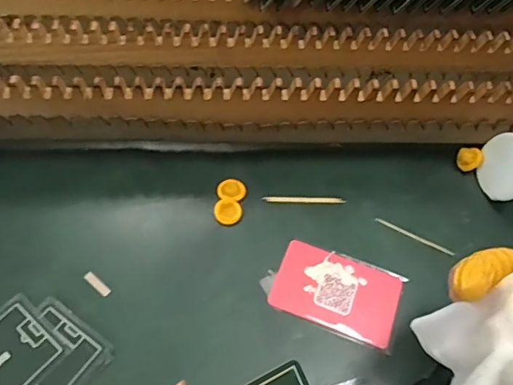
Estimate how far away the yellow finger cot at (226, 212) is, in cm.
38.1
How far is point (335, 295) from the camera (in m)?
0.35
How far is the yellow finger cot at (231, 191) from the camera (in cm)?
39.3
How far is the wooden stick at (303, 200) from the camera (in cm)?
39.5
